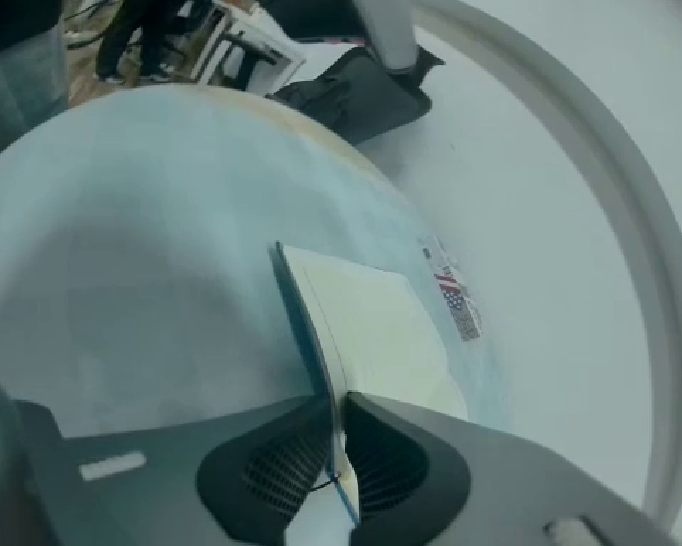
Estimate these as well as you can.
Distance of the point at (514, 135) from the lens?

~61.0 cm

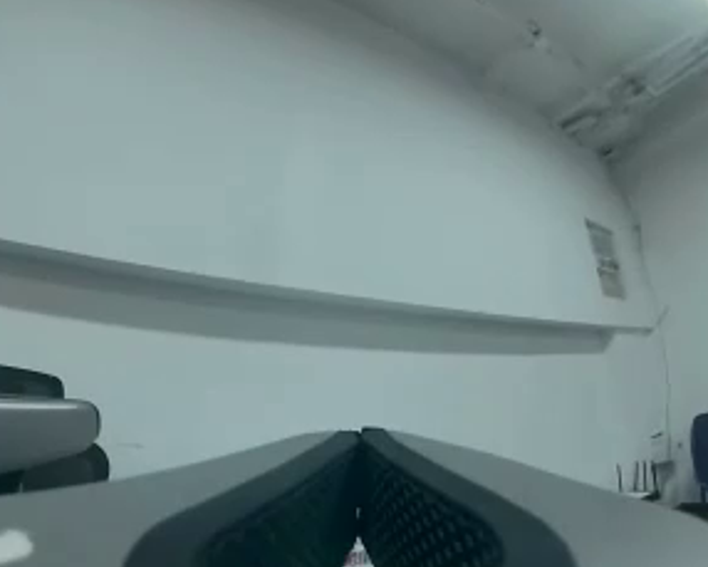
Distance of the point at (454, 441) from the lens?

~149.9 cm

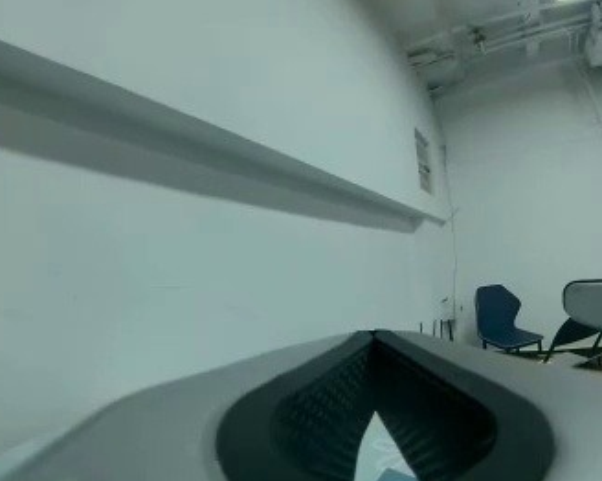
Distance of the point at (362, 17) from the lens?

~147.0 cm

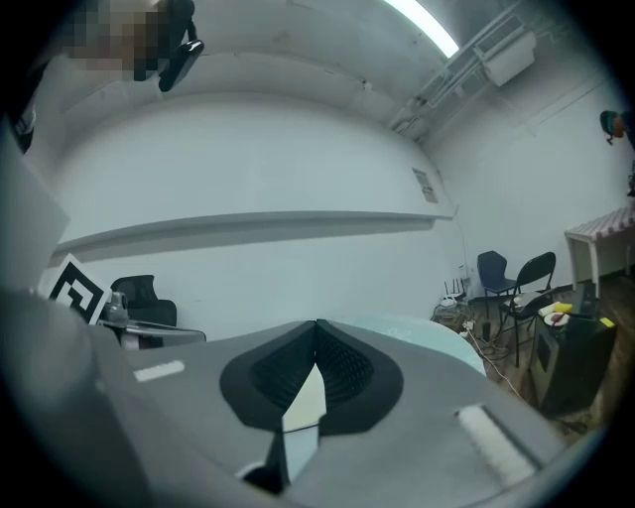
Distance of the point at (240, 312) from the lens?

~87.9 cm

